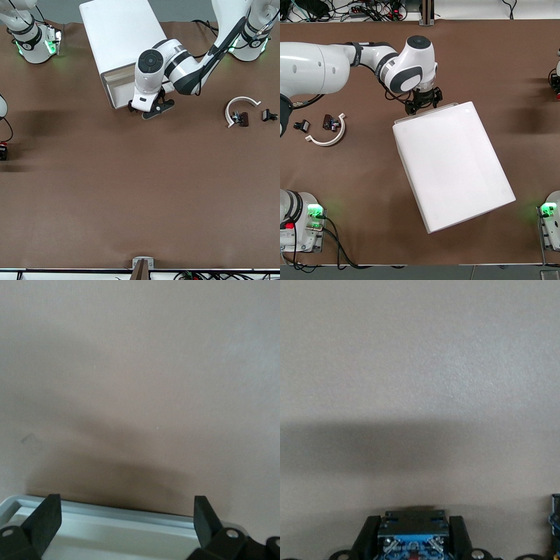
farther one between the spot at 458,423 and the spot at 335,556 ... spot at 458,423
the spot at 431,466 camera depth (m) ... 0.166
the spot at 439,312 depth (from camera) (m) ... 0.163
